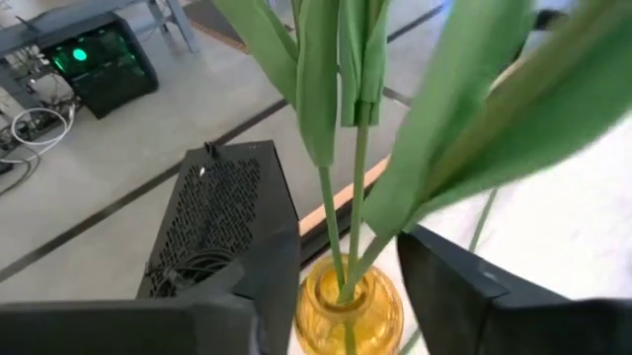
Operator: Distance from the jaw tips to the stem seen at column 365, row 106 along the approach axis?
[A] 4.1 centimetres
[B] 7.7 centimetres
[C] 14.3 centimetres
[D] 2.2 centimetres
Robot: [D]
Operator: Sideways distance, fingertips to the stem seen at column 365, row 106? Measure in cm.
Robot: 0.7 centimetres to the right
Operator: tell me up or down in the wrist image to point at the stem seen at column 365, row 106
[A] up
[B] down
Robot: [A]
